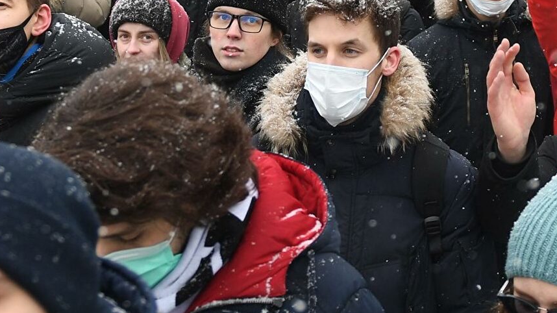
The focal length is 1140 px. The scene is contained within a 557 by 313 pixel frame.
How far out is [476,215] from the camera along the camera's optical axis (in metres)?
3.33

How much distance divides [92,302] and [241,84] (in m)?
2.93

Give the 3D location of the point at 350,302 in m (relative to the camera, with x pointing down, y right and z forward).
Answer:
(0.30, 0.15, 2.35)

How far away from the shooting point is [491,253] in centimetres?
344

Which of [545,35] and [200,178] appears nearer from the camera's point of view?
[200,178]

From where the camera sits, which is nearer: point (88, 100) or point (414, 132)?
point (88, 100)

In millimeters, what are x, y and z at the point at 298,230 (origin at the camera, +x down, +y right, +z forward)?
(152, 43, 2354)

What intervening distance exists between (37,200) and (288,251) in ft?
2.67

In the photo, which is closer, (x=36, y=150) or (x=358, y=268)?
(x=36, y=150)

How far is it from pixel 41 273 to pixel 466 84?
3.26 meters

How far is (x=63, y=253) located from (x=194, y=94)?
0.70 meters

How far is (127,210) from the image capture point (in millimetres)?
2080

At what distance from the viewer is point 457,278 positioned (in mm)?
3293

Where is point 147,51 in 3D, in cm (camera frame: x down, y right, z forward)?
(-45, -56, 491)

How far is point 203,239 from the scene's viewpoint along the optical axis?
2.23 m

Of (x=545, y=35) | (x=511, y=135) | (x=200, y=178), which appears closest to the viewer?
(x=200, y=178)

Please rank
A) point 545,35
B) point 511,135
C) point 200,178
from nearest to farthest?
point 200,178 → point 511,135 → point 545,35

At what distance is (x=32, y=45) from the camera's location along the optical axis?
13.2ft

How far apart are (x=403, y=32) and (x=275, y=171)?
336 centimetres

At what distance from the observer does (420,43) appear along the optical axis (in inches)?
186

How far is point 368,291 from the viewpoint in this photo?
2417 mm

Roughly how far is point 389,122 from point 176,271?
1.25m

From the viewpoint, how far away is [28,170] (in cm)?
160
